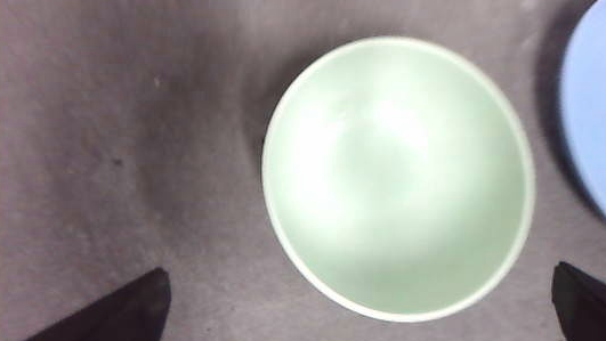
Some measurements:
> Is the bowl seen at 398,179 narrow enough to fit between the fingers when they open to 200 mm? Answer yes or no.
Yes
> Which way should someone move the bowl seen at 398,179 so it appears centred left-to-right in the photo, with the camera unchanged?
left
